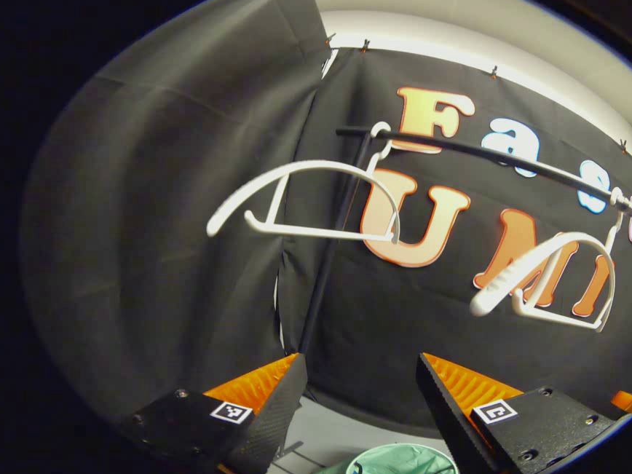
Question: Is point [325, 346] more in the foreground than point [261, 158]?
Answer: no

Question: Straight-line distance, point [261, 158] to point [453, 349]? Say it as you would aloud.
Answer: ninety-four centimetres

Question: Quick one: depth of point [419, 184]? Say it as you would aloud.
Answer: sixty centimetres

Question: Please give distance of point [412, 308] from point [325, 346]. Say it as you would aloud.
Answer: forty centimetres

